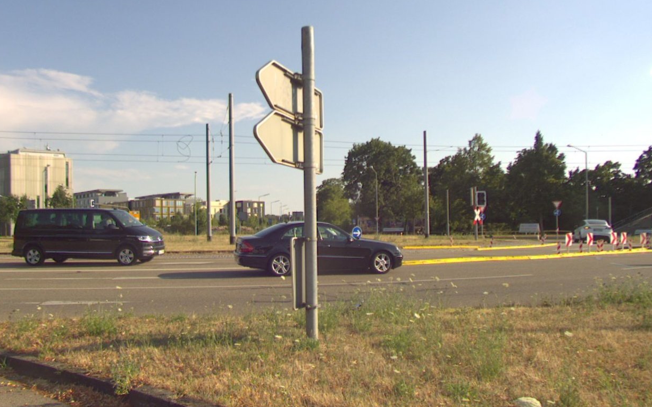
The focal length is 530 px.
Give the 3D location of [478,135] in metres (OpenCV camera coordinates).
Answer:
(19.93, -8.69, 73.42)

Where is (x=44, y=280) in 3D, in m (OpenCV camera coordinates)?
(-7.04, 1.88, 12.58)

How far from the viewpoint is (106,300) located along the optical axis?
31.3 feet

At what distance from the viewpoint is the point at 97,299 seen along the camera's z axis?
959cm

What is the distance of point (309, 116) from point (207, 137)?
34.6 meters

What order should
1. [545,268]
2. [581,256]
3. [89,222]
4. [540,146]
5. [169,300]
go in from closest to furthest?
[169,300] → [545,268] → [89,222] → [581,256] → [540,146]

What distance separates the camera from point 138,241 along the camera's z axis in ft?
58.3

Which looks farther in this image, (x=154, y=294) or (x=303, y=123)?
(x=154, y=294)

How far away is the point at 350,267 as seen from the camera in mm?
14439

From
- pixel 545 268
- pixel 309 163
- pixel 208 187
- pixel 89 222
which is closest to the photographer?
pixel 309 163

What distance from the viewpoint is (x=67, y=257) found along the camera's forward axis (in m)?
17.3

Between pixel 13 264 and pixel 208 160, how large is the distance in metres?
22.5

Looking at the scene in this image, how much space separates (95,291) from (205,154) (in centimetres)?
2910

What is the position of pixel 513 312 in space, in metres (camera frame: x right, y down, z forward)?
(2.58, 1.47, 7.67)

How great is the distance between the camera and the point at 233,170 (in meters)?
30.9

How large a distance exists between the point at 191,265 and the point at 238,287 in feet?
18.6

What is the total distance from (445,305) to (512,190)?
201 ft

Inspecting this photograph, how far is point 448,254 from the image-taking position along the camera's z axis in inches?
860

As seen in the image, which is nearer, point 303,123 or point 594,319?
point 303,123

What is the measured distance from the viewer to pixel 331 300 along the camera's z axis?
32.4ft

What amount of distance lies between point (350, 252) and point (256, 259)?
2.57 m

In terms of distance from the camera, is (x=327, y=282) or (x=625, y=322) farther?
(x=327, y=282)

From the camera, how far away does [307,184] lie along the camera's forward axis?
5.78 metres
